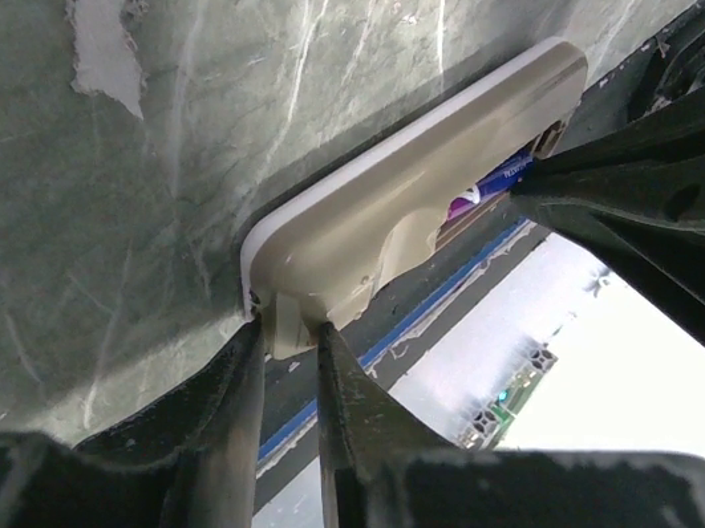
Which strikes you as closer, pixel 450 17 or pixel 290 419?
pixel 450 17

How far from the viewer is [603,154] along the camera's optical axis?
159 mm

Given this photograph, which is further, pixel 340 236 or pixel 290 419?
pixel 290 419

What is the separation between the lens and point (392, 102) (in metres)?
0.150

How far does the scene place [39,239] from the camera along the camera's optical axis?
0.308ft

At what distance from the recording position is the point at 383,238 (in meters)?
0.142

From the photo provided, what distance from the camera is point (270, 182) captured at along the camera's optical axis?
0.132 meters

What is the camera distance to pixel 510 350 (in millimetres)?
596

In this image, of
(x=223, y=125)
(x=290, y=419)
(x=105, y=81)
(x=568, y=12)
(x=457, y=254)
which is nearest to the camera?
(x=105, y=81)

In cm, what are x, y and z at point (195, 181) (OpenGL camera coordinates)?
(-3.2, 1.7, -11.3)

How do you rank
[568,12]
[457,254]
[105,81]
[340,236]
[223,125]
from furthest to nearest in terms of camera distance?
[457,254] → [568,12] → [340,236] → [223,125] → [105,81]

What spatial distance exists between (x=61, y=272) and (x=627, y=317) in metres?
0.922

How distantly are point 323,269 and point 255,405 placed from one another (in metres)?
0.034

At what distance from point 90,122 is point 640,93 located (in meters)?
0.314

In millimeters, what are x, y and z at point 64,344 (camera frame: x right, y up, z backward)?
(-59, -16, -113)

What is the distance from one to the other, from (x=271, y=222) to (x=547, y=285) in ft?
1.395

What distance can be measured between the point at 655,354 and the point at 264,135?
928 mm

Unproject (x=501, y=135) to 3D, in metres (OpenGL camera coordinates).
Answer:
(0.041, 0.036, -0.163)

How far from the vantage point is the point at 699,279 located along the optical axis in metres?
0.149

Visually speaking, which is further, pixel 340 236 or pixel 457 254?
pixel 457 254

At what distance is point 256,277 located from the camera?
12.9 centimetres

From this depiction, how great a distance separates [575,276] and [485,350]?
0.631 feet

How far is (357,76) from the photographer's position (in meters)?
0.133
